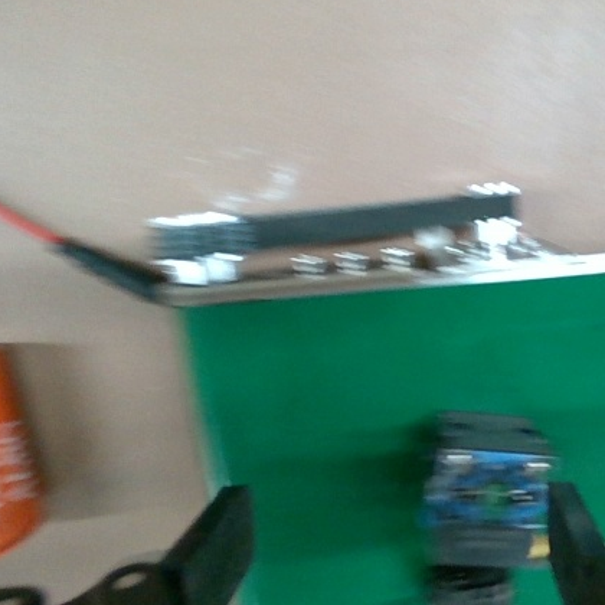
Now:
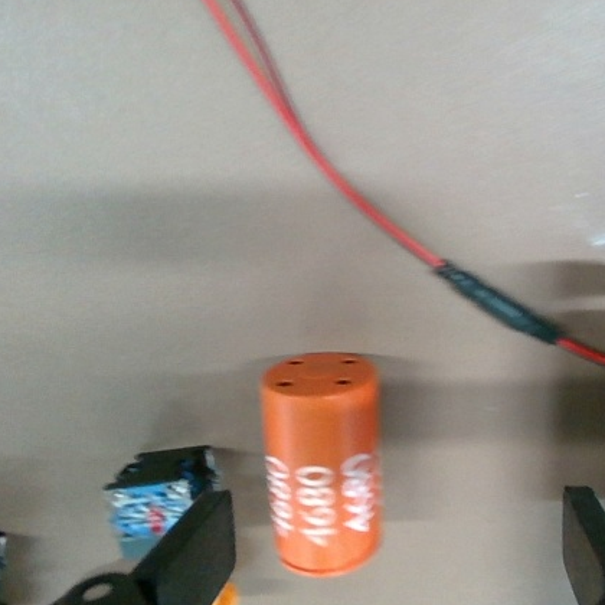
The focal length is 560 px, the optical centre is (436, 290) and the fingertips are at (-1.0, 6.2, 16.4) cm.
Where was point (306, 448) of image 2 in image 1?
out of view
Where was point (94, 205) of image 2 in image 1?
out of view
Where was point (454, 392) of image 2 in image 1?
[114, 378]
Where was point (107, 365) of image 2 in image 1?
out of view
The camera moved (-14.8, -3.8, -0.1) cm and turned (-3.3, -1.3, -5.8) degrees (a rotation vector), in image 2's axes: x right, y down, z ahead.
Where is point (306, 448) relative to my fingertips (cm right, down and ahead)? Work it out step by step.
Same point in image 1: out of view, so can't triangulate
Depth by eye ≈ 20.8 cm
Right of the camera = (x - centre x) · depth / focal length = (306 - 436) · 20.8 / 560 = -4.8 cm
Down from the camera = (y - centre y) · depth / focal length = (448 - 290) · 20.8 / 560 = 5.9 cm
Offset = (right, down, depth) - fingertips = (-4.8, 5.9, 20.8) - (-1.0, 6.2, 16.4) = (-3.8, -0.3, 4.4) cm
Is that point where the fingertips would close? no
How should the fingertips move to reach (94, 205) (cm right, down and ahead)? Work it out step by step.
Same point in image 1: out of view, so can't triangulate
Depth by eye ≈ 22.2 cm
Right of the camera = (x - centre x) · depth / focal length = (94 - 436) · 22.2 / 560 = -13.6 cm
Down from the camera = (y - centre y) · depth / focal length = (205 - 290) · 22.2 / 560 = -3.4 cm
Offset = (right, down, depth) - fingertips = (-13.6, -3.4, 22.2) - (-1.0, 6.2, 16.4) = (-12.6, -9.6, 5.8) cm
Is that point where the fingertips would close? no
